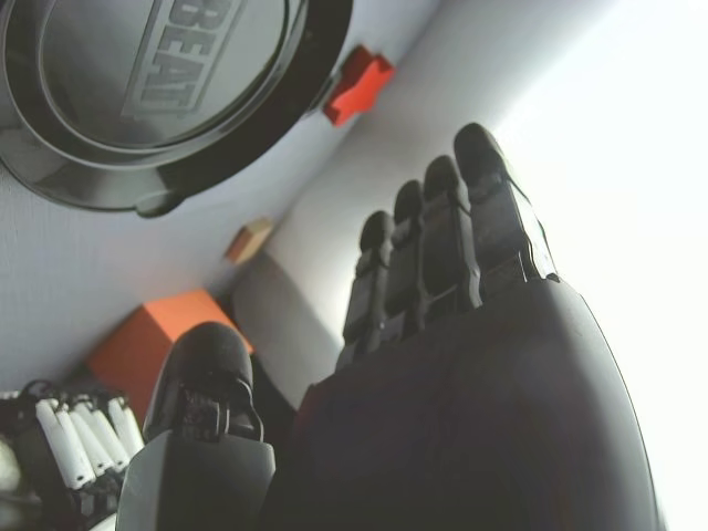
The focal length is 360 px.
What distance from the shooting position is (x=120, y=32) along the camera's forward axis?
0.124 metres

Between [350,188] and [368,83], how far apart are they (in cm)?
14.0

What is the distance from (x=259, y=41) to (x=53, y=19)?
8.8cm

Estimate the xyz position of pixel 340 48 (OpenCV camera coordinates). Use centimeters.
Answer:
(-2.0, -12.3, 19.1)

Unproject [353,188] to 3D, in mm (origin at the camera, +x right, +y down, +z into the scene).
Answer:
(-27, -101, 391)

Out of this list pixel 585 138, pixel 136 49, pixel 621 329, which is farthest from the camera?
pixel 621 329

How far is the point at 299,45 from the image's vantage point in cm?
19.1

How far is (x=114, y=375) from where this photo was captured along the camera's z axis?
36.3 centimetres

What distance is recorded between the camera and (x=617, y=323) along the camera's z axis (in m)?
0.361

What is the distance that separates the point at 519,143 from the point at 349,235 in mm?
197

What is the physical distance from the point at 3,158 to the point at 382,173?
29.3cm

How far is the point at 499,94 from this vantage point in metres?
0.297

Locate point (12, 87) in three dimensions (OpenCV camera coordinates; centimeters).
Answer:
(-11.8, -6.3, 11.3)

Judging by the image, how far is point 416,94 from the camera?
1.048 ft

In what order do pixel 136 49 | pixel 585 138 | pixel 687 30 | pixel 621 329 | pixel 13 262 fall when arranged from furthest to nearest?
pixel 621 329, pixel 585 138, pixel 687 30, pixel 13 262, pixel 136 49

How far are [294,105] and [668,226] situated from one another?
31.5 centimetres

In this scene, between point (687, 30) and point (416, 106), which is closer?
point (687, 30)

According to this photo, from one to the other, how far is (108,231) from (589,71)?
350 millimetres

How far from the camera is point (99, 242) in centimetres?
22.7

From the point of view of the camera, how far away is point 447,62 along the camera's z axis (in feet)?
0.970

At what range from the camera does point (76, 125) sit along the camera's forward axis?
143mm

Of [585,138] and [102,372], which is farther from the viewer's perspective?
[102,372]

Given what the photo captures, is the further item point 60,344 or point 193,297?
point 193,297
